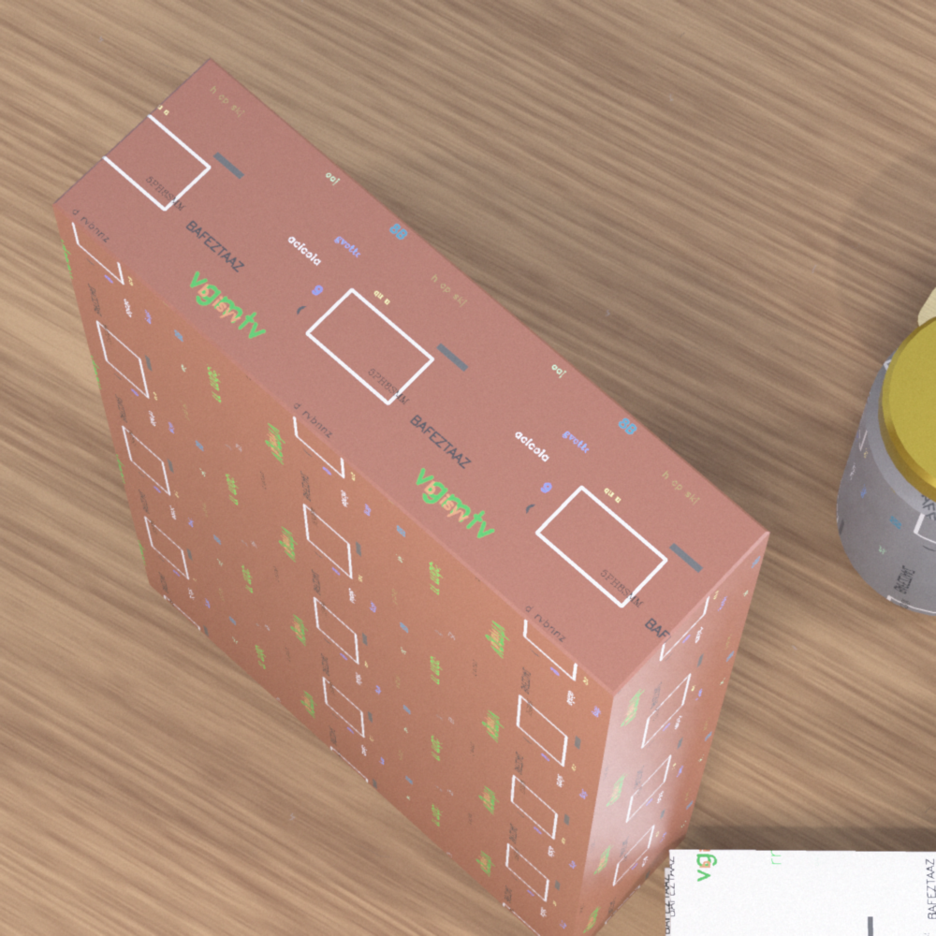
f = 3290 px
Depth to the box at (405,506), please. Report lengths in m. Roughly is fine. 0.84 m
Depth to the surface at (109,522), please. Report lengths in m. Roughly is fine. 1.17 m
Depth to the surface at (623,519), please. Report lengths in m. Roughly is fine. 0.84 m
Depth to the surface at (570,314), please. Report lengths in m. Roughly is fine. 1.20 m
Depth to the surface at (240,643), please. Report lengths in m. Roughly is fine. 1.12 m
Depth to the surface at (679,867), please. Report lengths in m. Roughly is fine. 1.10 m
